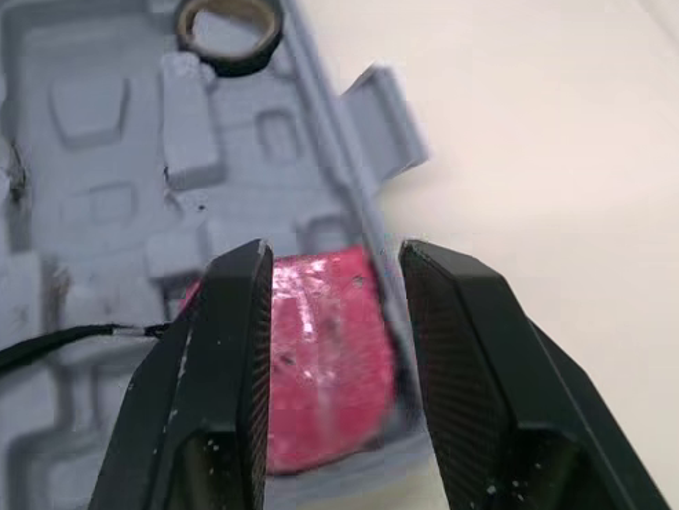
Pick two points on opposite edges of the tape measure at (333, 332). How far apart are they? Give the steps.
Actual span ≈ 5.8 cm
Endpoints: (330, 462), (335, 251)
Span in pixels = √((335 − 330)² + (462 − 251)²) = 211 px
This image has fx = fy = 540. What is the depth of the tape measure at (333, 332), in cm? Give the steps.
Distance from the camera = focal length × actual span / span in pixels = 540 × 5.8 / 211 = 14.8 cm
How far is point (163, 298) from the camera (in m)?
0.168
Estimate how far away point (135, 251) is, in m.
0.176
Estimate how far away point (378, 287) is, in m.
0.164
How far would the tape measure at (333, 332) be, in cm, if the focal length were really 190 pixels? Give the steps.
Distance from the camera = focal length × actual span / span in pixels = 190 × 5.8 / 211 = 5.2 cm
